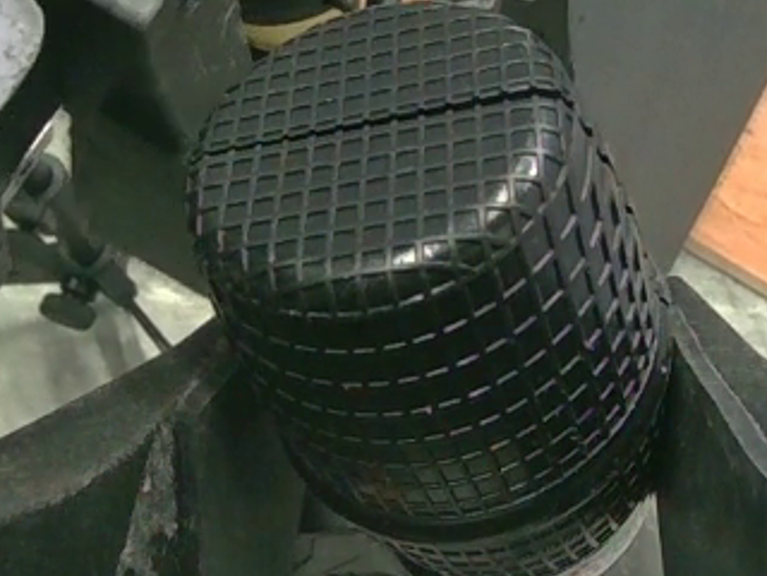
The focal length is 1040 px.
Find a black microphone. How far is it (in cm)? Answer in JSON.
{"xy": [439, 301], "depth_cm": 8.7}
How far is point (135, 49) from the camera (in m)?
0.132
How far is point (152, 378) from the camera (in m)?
0.103
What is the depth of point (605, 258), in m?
0.100
